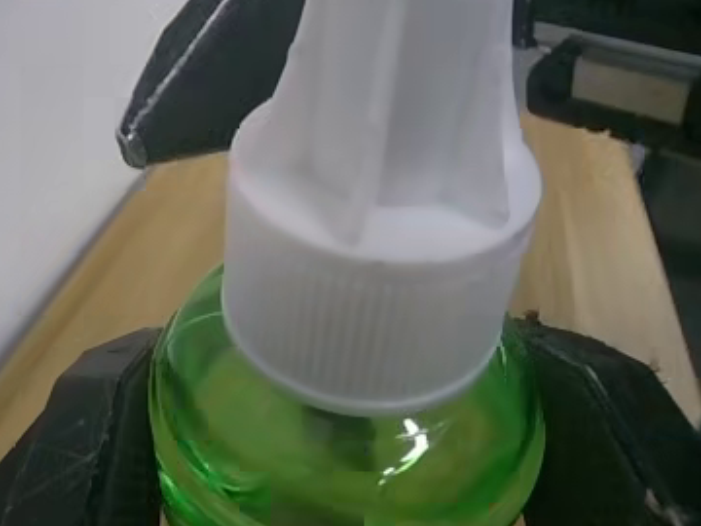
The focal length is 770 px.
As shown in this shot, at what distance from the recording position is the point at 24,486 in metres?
0.063

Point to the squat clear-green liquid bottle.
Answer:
[341,497]

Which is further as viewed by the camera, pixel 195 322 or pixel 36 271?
pixel 36 271

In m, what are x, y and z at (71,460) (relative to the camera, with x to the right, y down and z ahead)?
(-0.024, 0.017, 0.065)

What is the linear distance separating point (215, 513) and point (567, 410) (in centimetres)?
3.5

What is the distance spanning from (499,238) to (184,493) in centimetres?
3.8

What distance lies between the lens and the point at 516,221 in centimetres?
6.2

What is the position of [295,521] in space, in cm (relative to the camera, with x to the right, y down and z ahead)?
(-0.5, 2.3, 6.8)

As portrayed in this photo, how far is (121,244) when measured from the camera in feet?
1.194

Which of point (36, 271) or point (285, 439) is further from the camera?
point (36, 271)

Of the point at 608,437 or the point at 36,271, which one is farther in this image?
the point at 36,271

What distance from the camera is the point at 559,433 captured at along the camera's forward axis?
0.259 feet

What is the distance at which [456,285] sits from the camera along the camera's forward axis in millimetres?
61

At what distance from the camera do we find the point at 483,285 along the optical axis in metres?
0.063

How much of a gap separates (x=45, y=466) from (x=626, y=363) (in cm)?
5.6

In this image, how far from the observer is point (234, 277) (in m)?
0.067

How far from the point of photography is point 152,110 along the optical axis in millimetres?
85

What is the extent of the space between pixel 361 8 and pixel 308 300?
0.022 m
